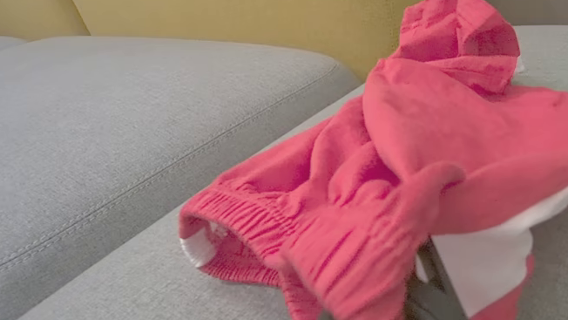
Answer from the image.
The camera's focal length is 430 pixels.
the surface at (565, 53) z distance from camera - 35.7 cm.
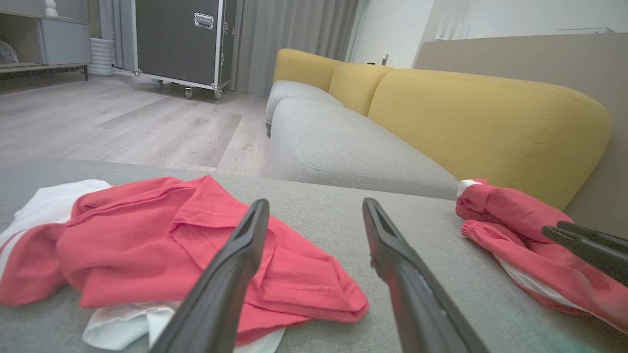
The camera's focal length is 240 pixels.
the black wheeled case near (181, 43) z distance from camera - 202.5 cm.
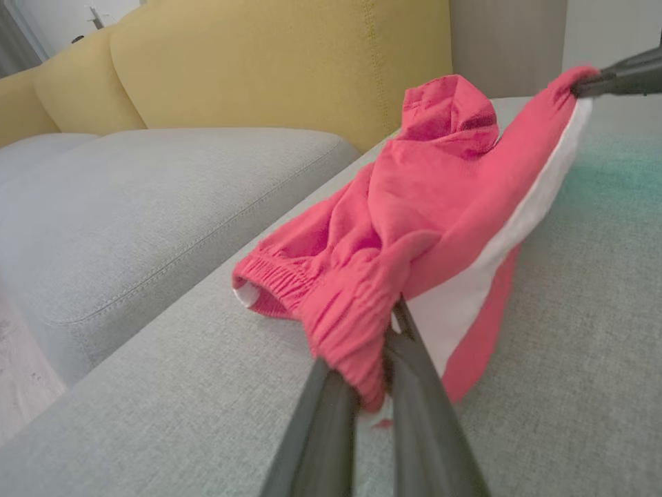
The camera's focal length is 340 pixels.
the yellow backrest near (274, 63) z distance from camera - 73.8 cm.
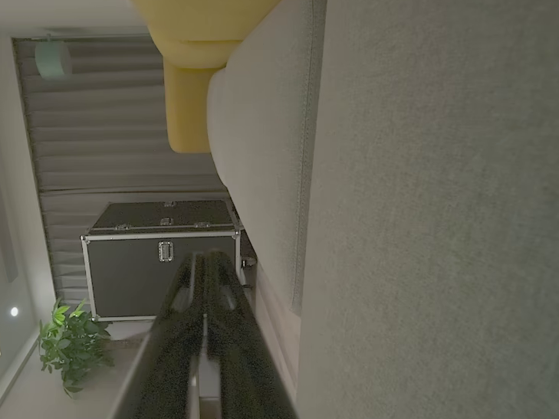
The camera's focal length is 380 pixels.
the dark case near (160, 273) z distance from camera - 267.5 cm.
